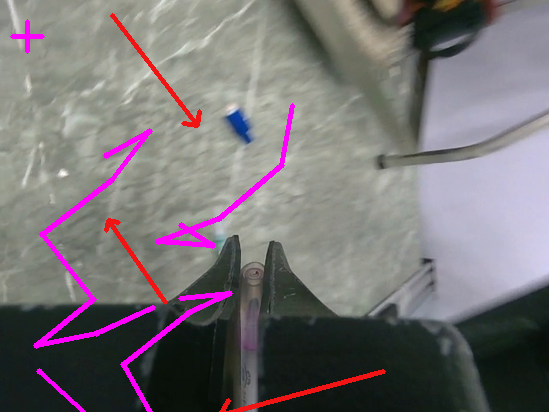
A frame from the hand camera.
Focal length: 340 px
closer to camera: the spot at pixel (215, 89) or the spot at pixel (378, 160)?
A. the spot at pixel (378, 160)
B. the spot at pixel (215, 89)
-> B.
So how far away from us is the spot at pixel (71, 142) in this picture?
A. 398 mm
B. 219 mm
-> B.
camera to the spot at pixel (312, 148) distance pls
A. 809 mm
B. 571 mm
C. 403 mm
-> C.
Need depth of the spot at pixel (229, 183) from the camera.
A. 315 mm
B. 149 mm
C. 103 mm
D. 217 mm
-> A.
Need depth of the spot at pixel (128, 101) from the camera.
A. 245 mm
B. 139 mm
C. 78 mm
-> A.
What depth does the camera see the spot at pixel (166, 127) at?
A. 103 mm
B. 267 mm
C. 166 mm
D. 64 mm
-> B.
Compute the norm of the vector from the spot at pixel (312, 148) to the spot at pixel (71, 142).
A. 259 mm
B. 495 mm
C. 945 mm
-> A.
